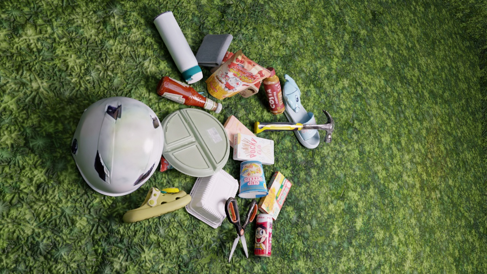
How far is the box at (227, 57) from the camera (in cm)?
120.1
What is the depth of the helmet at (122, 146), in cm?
88.4
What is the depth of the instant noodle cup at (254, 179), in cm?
114.0
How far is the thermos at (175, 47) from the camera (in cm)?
109.6
